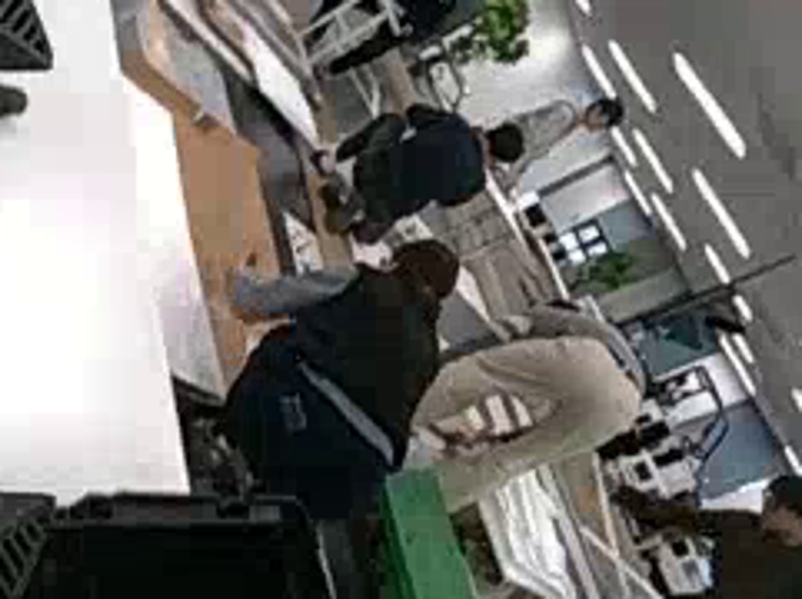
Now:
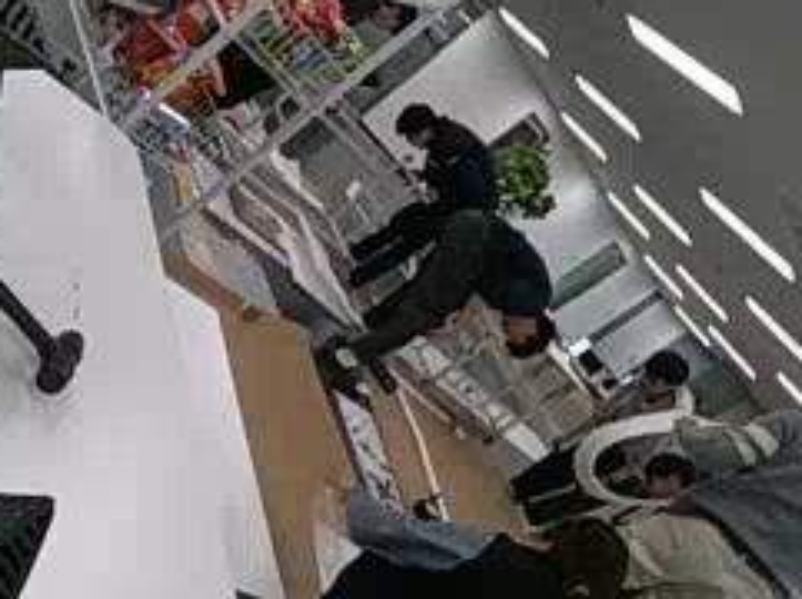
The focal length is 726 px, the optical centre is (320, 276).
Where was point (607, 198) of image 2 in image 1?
[581, 52]
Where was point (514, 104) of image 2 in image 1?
out of view
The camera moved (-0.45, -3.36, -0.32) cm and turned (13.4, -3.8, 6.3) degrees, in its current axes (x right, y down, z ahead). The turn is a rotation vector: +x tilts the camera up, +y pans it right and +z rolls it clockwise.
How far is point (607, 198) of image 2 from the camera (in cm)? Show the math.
Same point in image 1: (581, 52)
Lens distortion: small
Without the rotation = (581, 52) rotated by (-13.4, 3.8, -6.3) degrees = (606, 196)
Disparity in y = 196 - 198 = -2 px, too small to triangulate
Estimated depth ≈ 711.0 cm
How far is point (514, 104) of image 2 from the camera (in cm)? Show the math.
Same point in image 1: out of view, so can't triangulate
Estimated depth ≈ 686.9 cm
